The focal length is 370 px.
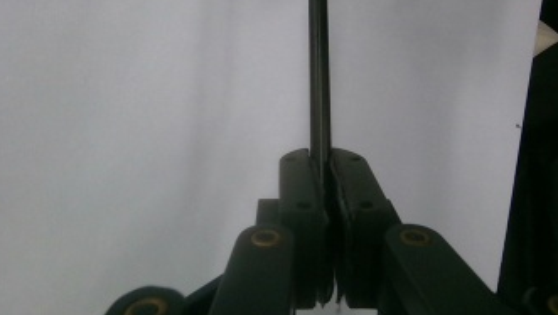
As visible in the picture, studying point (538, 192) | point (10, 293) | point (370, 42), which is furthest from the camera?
point (538, 192)

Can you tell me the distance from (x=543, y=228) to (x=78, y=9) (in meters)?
0.286

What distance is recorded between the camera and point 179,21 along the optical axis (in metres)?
0.168

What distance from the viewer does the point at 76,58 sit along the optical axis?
0.156m

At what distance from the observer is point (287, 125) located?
161mm

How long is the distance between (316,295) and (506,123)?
149 millimetres

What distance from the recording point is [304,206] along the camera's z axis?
0.276ft

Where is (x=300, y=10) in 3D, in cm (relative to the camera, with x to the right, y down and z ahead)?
(1.1, -7.2, 17.9)

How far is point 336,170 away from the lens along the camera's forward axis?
0.102 meters

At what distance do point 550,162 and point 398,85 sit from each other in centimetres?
13.3

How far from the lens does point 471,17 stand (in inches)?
7.58

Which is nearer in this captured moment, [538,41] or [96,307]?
[96,307]

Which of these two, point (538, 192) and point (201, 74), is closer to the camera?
point (201, 74)

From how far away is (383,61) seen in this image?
0.177 metres

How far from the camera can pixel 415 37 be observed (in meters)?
0.184

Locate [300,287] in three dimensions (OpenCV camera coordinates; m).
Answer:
(0.005, 0.028, 0.080)

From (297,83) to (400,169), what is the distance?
60 mm
